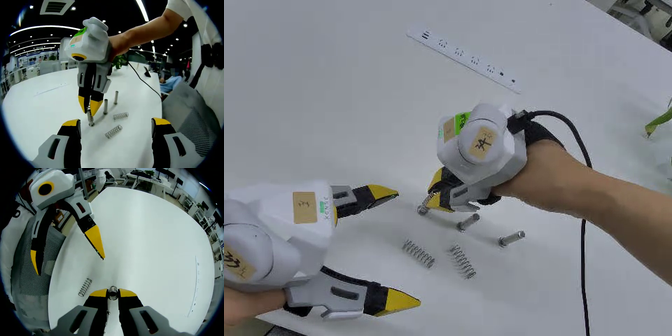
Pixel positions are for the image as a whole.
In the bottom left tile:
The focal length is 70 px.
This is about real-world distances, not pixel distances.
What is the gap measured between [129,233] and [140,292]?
0.586 feet

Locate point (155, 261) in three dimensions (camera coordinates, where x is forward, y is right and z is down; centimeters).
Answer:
(19.0, 12.3, 2.0)

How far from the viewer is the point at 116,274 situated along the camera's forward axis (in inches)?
7.13

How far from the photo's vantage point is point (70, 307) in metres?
0.145

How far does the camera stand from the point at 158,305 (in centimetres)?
14.2

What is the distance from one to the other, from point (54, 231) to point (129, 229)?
264 millimetres

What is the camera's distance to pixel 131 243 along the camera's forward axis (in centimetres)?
21.2

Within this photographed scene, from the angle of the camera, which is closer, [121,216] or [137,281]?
[137,281]

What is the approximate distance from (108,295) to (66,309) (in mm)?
175

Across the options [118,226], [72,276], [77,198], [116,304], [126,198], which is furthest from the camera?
[126,198]

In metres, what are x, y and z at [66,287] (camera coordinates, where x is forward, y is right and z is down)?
(0.167, -0.137, 0.095)

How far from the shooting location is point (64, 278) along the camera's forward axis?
177 millimetres

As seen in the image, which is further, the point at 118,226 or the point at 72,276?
the point at 118,226

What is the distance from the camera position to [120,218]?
24.9 cm

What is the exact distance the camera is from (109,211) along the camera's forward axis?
26.7cm

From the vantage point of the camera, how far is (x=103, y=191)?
35.7cm

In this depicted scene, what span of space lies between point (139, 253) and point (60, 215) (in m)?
1.634
